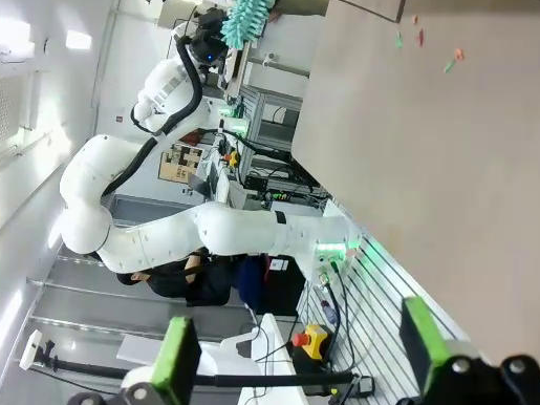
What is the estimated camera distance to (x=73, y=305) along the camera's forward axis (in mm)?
3783

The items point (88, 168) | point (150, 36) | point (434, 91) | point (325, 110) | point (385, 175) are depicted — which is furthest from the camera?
point (150, 36)

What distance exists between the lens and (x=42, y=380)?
2.875 metres

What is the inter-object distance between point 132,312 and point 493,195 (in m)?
4.276

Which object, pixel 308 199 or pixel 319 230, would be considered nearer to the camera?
pixel 319 230

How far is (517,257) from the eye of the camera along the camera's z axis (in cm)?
35.2

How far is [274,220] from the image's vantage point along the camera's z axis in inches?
37.66

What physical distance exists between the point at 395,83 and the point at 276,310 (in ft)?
7.092

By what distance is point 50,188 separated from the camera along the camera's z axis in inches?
161.71

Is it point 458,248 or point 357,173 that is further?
point 357,173

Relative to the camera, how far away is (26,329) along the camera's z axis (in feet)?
10.665

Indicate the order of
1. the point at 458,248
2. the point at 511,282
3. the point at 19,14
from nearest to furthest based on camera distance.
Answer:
the point at 511,282
the point at 458,248
the point at 19,14

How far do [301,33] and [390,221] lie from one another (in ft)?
13.863

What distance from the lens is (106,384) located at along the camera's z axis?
336.0 centimetres

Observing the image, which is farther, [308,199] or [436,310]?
[308,199]

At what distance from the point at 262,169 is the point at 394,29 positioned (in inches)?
82.36

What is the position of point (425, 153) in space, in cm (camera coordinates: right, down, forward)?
(23.5, -7.4, 53.8)

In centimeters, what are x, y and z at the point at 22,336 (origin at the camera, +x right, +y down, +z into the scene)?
(-257.5, 138.1, 316.1)

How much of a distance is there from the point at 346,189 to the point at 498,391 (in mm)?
697

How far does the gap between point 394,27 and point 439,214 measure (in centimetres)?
38.7

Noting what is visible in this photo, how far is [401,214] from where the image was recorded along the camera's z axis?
0.579 m

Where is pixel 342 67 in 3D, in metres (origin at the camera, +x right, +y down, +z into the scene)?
(0.171, -0.323, 0.855)

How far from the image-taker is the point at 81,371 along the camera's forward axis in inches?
20.96
